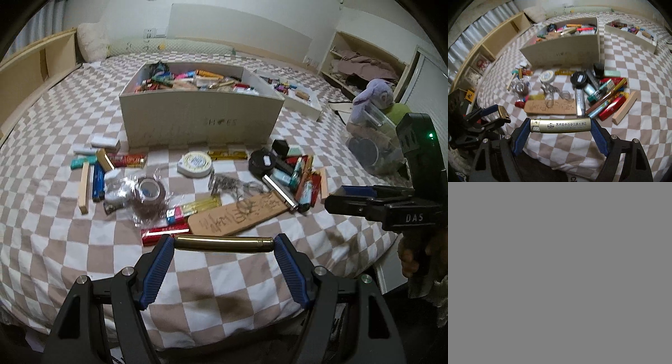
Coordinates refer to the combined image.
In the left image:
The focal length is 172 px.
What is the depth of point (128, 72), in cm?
54.5
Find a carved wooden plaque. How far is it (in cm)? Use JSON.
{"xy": [238, 217], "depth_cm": 23.5}
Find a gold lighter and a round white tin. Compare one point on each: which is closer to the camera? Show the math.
Gold lighter: pixel (223, 241), depth ≈ 11.6 cm
Round white tin: pixel (196, 165), depth ≈ 27.8 cm
Compare the depths: 11.6 < 27.8
Answer: gold lighter
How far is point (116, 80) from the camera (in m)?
0.480
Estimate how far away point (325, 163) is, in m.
0.382
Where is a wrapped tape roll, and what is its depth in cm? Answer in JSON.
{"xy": [148, 193], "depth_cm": 20.9}
